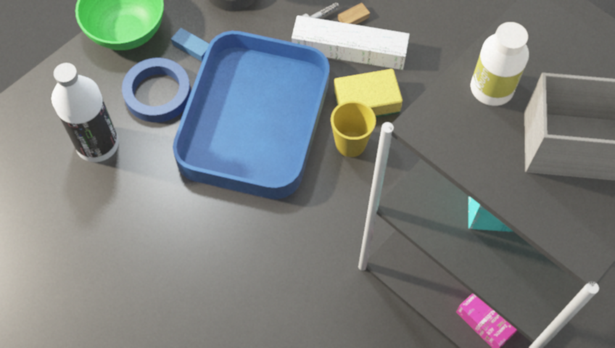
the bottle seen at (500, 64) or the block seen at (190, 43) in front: The bottle.
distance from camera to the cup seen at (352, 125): 1.34m.
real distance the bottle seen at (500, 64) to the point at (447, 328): 0.49m.
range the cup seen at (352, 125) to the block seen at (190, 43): 0.31m.
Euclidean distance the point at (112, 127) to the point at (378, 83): 0.42m.
